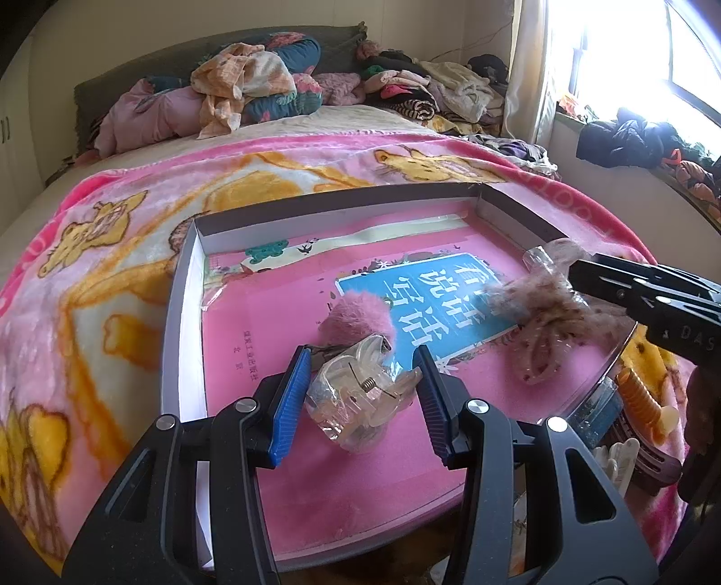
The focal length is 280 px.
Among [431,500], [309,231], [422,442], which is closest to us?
[431,500]

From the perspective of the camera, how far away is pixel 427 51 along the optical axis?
5.167 ft

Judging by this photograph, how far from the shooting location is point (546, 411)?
119mm

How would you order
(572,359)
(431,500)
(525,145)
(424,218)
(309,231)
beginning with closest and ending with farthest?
(431,500)
(572,359)
(309,231)
(424,218)
(525,145)

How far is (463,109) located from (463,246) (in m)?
1.517

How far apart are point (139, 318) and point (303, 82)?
3.537ft

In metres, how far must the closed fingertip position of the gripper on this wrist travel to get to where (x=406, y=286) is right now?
0.076

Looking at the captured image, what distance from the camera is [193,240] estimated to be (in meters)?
0.183

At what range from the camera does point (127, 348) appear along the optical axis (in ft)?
0.443

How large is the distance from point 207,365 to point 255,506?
0.364 feet

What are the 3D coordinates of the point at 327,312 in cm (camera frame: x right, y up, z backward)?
(-2.0, -1.6, -17.0)

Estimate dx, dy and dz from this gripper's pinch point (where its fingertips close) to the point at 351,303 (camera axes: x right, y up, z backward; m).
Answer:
(-0.004, 0.027, -0.003)

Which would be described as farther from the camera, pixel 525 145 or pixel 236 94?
pixel 525 145

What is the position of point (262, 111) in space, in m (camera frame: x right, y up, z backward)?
(-0.361, 0.654, -0.845)

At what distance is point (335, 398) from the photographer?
0.101 metres

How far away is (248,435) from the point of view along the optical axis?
0.067 meters

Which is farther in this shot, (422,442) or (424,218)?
(424,218)

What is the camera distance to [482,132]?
1.370 metres

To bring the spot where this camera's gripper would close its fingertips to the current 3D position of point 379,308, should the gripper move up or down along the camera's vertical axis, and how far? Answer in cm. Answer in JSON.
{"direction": "up", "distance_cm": 2.4}

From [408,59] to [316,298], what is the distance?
6.510 ft

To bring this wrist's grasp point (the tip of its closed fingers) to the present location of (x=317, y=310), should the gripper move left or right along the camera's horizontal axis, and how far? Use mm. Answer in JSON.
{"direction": "left", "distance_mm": 26}

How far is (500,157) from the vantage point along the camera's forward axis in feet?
1.657

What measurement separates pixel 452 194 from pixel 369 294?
0.197 m

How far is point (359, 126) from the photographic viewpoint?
77.1 cm

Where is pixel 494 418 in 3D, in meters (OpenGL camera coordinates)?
(0.040, -0.039, -0.069)

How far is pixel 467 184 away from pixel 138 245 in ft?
1.203

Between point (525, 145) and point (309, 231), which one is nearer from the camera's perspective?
point (309, 231)
